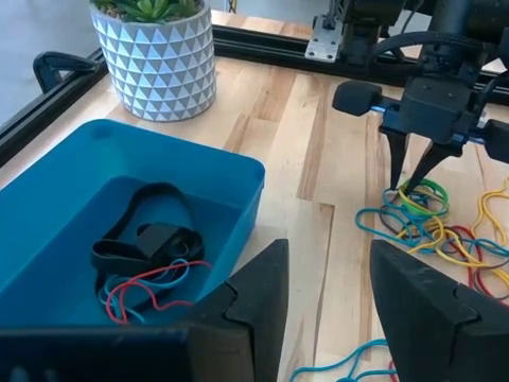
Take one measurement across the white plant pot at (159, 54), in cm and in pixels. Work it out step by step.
Real span ≈ 12.4 cm
Edges: (107, 62), (215, 61)
Span in the image = √((215 - 107)² + (62 - 61)²) = 108 px
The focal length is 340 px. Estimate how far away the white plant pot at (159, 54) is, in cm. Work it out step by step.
Distance = focal length · real span / span in the image = 340 · 12.4 / 108 = 39.0 cm
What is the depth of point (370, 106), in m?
0.34
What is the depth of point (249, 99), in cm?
49.7
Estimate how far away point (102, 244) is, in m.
0.28
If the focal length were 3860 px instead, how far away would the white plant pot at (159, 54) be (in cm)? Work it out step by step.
Distance = focal length · real span / span in the image = 3860 · 12.4 / 108 = 443.2 cm
